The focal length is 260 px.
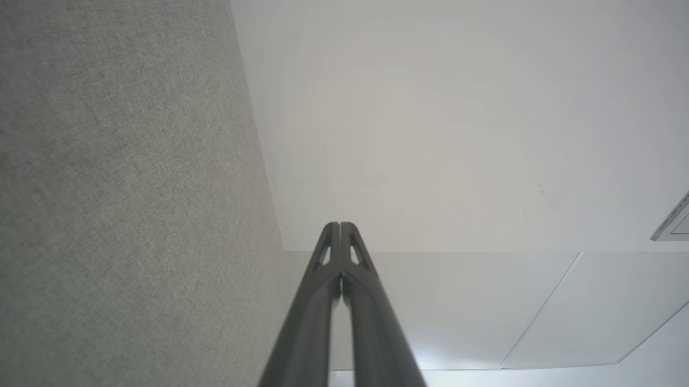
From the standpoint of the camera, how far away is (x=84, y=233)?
12.2 centimetres

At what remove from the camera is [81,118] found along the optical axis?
0.121 m

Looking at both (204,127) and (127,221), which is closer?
(127,221)

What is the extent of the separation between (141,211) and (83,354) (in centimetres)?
7.7

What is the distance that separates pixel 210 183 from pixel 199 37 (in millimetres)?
130

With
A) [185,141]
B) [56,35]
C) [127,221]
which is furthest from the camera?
[185,141]

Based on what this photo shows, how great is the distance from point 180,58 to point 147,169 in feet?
0.312

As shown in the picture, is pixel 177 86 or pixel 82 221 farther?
pixel 177 86

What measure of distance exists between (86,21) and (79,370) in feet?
0.573

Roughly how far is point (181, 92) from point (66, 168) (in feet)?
0.344

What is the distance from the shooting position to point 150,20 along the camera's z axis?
0.167m

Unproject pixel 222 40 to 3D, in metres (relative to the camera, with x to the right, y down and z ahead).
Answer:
(-0.127, -0.153, 0.276)

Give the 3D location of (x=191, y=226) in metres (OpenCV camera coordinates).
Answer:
(-0.118, 0.035, 0.204)

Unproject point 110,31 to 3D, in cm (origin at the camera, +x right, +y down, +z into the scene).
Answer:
(-12.7, -8.3, 13.7)

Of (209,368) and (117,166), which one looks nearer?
(117,166)

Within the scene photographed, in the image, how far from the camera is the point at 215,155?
243 mm

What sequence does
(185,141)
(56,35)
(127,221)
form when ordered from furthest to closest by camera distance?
(185,141) → (127,221) → (56,35)

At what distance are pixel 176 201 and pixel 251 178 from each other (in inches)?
5.96

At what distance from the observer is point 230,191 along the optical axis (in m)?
0.273

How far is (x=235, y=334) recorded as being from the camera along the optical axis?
0.277m

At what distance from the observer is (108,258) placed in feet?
0.439

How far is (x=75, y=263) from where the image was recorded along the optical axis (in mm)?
118

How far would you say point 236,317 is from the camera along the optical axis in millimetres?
276
